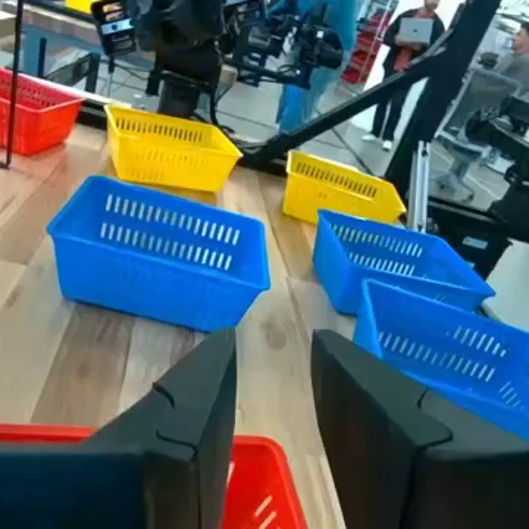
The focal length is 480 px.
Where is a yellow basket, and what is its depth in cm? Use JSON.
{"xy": [174, 153], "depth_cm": 56.2}
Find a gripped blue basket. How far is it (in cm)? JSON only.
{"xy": [144, 276], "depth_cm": 33.0}
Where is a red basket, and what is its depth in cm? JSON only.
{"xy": [262, 504], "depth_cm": 20.9}
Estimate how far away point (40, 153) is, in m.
0.554
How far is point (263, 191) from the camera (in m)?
0.669
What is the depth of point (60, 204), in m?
0.464
